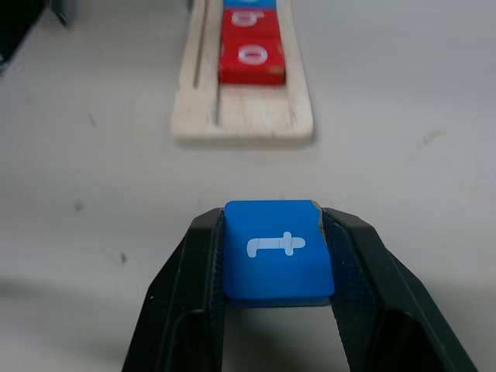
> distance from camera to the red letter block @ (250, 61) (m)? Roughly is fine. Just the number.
0.14
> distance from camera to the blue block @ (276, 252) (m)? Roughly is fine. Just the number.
0.09
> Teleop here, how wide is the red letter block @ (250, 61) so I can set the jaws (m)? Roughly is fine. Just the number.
0.03
